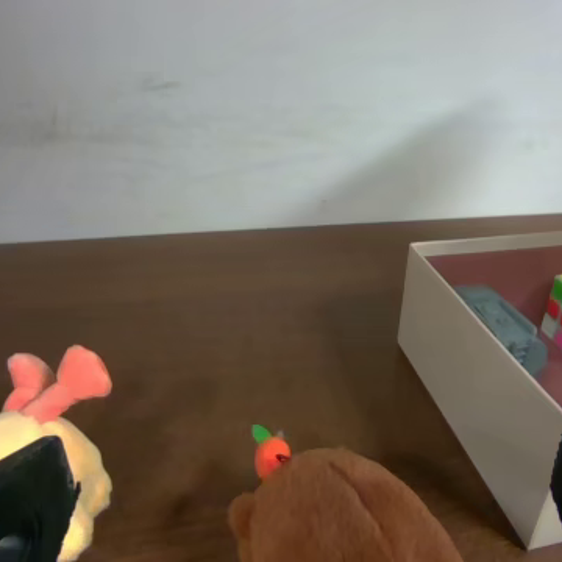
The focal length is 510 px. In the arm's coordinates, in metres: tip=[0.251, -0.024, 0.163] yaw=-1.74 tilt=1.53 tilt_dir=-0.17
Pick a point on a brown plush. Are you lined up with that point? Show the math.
Brown plush: at (333, 509)
Spot straight below the gripper: below the image
Offset right in the image ≈ 0.008 m
Offset up in the image ≈ 0.057 m
Image right, in the arm's axes = (cos(yaw), sin(yaw)) = (cos(-1.74), sin(-1.74)) = (-0.168, -0.986)
Image up, in the arm's axes = (-sin(yaw), cos(yaw)) = (0.986, -0.168)
Move = offset right · image right + offset up · image up = 0.008 · (-0.168, -0.986) + 0.057 · (0.986, -0.168) = (0.055, -0.017) m
Target = tip + move = (0.251, -0.024) + (0.055, -0.017) = (0.306, -0.041) m
Distance to move = √(0.055² + (-0.017)²) = 0.058 m
Lined up (within 0.02 m)? 0.058 ≥ 0.02, so no
